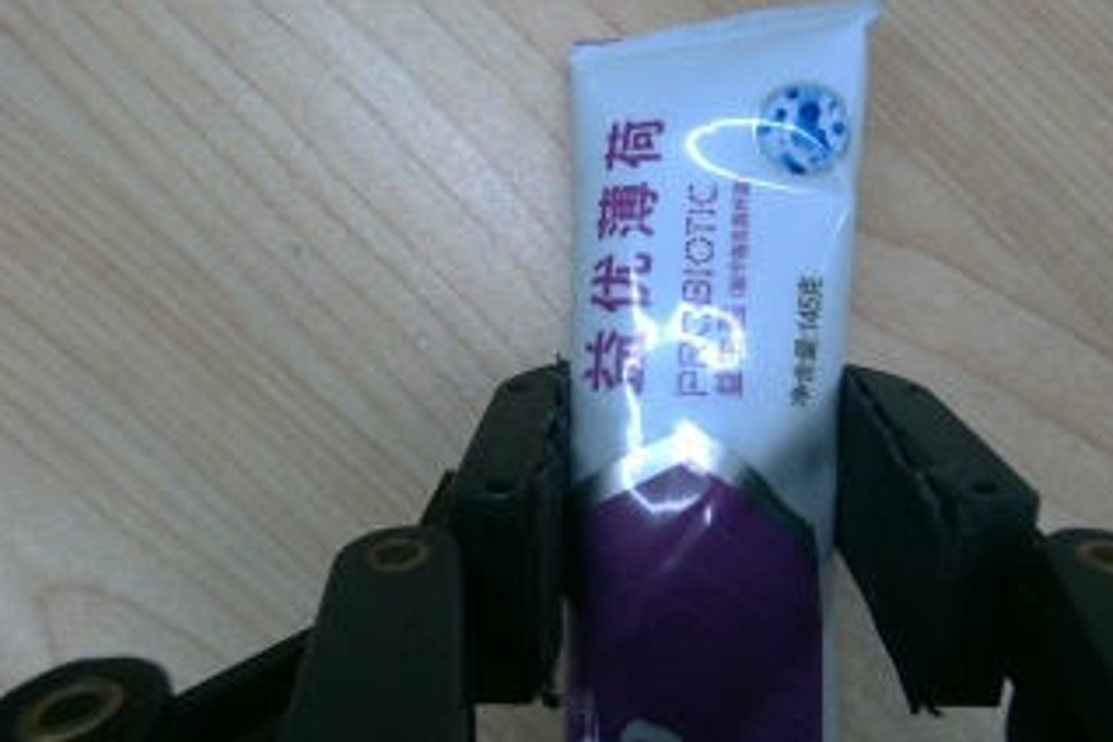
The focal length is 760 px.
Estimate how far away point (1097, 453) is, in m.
0.115
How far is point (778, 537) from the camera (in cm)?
8.0
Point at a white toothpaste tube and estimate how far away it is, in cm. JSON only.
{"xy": [719, 106], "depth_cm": 8.4}
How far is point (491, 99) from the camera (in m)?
0.118
